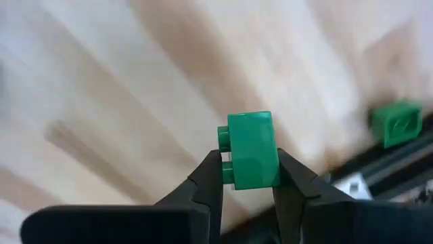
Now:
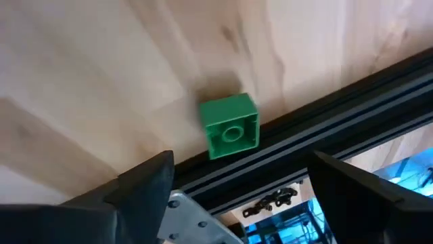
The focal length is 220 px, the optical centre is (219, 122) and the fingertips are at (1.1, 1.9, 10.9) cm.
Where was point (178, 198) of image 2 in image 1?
[358, 181]
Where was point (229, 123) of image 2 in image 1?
[398, 118]
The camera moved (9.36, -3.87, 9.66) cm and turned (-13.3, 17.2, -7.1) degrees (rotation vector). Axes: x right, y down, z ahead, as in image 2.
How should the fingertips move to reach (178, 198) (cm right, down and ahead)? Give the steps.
In image 1: (358, 181)
Lens distortion: small
Without the rotation = (358, 181) rotated by (13.3, -17.2, 7.1) degrees = (271, 135)
Parallax in x = 271 - 178 = 93 px
Pixels from centre = 271 - 219 = 52 px
Depth = (focal length * move right - pixels from centre * move ahead) / parallax = (220 * 9.36 - 52 * 9.66) / 93 = (2059.2 - 502.32) / 93 = 1556.88 / 93 = 16.7 cm
Right of the camera = (x - centre x) * depth / focal length = (178 - 219) * 16.7 / 220 = -3.1 cm
Down from the camera = (y - centre y) * depth / focal length = (198 - 122) * 16.7 / 220 = 5.8 cm
From the fingertips = (right, down, depth) - fingertips = (-3.1, 5.8, 16.7) - (1.1, 1.9, 10.9) = (-4.2, 3.9, 5.8) cm
Is that point where the fingertips would close? no
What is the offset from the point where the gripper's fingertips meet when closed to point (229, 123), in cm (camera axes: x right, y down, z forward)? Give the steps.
In image 1: (398, 118)
Lens distortion: small
Without the rotation = (398, 118) rotated by (13.3, -17.2, 7.1) degrees = (312, 86)
Parallax in x = 312 - 229 = 83 px
Pixels from centre = 312 - 219 = 93 px
Depth = (focal length * move right - pixels from centre * move ahead) / parallax = (220 * 9.36 - 93 * 9.66) / 83 = (2059.2 - 898.38) / 83 = 1160.82 / 83 = 14.0 cm
Right of the camera = (x - centre x) * depth / focal length = (229 - 219) * 14.0 / 220 = 0.6 cm
Down from the camera = (y - centre y) * depth / focal length = (123 - 122) * 14.0 / 220 = 0.1 cm
From the fingertips = (right, down, depth) - fingertips = (0.6, 0.1, 14.0) - (1.1, 1.9, 10.9) = (-0.5, -1.8, 3.1) cm
Is that point where the fingertips would close? no
